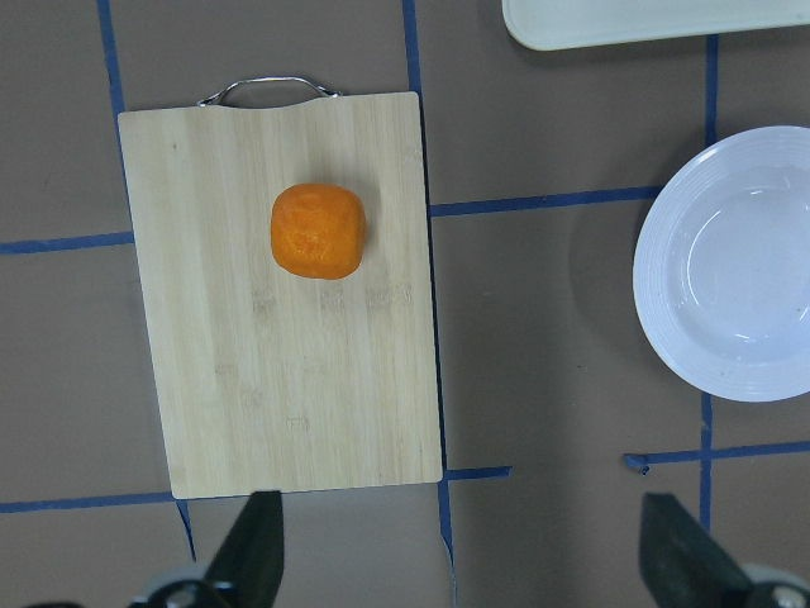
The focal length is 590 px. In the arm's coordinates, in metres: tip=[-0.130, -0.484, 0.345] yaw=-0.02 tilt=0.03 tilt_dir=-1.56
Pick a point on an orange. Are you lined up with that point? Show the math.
Orange: at (317, 231)
Where the gripper would land: (425, 316)
Gap right in the image: about -0.078 m
Gap up in the image: about 0.074 m
Image right, in the arm's axes = (cos(yaw), sin(yaw)) = (cos(-0.02), sin(-0.02)) = (1.000, -0.020)
Image up, in the arm's axes = (-sin(yaw), cos(yaw)) = (0.020, 1.000)
Move = gap right * image right + gap up * image up = -0.078 * (1.000, -0.020) + 0.074 * (0.020, 1.000) = (-0.077, 0.076) m
New position = tip + move = (-0.130, -0.484) + (-0.077, 0.076) = (-0.207, -0.408) m
Distance to move = sqrt((-0.077)^2 + 0.076^2) = 0.108 m
Lined up (within 0.02 m)? 0.108 >= 0.02, so no
